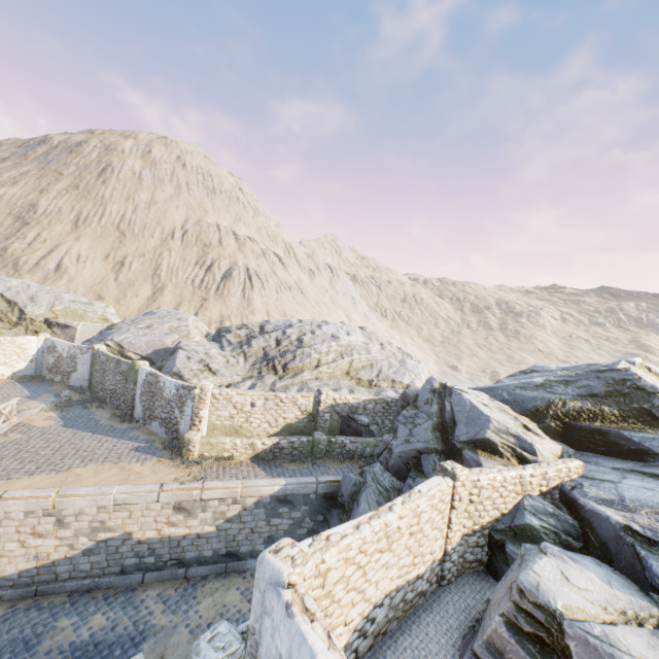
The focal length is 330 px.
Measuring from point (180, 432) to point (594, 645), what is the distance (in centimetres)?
1552

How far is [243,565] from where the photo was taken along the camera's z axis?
42.8ft

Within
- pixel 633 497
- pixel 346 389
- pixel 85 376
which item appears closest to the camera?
pixel 633 497

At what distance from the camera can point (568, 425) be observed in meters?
14.5

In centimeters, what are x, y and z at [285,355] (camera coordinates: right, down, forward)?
(-308, 185, 2316)

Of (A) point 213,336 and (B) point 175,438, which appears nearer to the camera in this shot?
(B) point 175,438

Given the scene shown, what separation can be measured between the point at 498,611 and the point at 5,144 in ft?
378

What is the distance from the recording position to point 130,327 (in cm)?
2589

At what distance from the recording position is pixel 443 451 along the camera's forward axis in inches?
499

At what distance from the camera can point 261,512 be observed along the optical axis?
13.2 metres

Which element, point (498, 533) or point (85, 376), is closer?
point (498, 533)

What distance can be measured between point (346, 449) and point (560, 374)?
12.1m

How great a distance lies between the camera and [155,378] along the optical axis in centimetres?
1738

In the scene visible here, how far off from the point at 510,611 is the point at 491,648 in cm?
91

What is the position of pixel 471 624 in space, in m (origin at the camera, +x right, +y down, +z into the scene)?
(3.47, 7.23, 8.07)

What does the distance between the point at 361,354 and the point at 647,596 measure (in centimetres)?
1934

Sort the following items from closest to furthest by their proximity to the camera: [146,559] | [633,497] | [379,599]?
[379,599]
[633,497]
[146,559]

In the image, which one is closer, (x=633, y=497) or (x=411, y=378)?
(x=633, y=497)

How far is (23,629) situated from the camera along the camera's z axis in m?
9.80

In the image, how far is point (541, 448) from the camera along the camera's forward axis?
11.9m

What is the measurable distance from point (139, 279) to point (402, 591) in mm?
53087

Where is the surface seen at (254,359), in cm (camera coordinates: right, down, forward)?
(-529, 215, 2334)

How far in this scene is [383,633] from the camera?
24.5 feet
